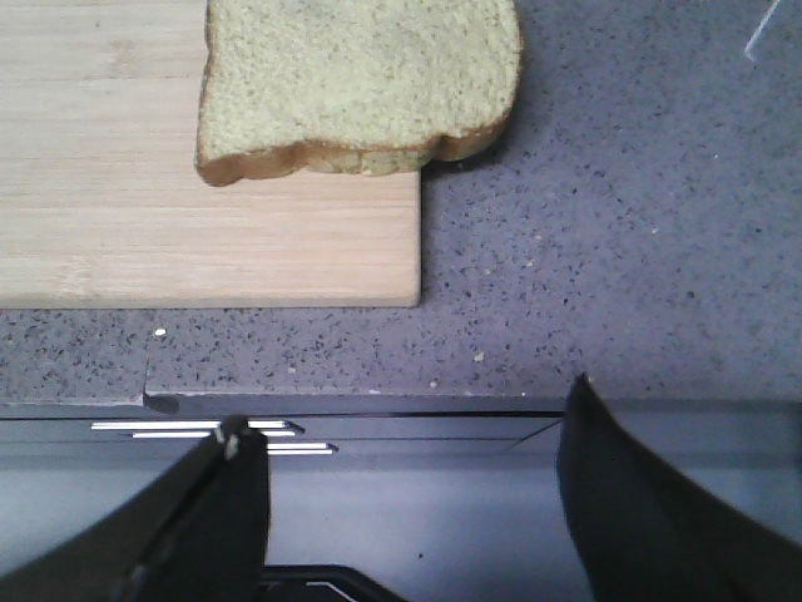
**Question:** the move, not forward, that aims the claw at the bread?
a: 2 centimeters left; 6 centimeters down b: 2 centimeters right; 6 centimeters down c: 2 centimeters right; 6 centimeters up d: 2 centimeters left; 6 centimeters up
**Answer:** d: 2 centimeters left; 6 centimeters up

**Question:** How far ahead of the fingertips is the cutting board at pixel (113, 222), measured along the gripper's pointing direction?
a: 7 centimeters b: 3 centimeters c: 16 centimeters
**Answer:** c: 16 centimeters

**Question:** Tell me how much farther the gripper must advance to line up with the bread.
a: 31 centimeters b: 10 centimeters c: 55 centimeters d: 18 centimeters
**Answer:** d: 18 centimeters

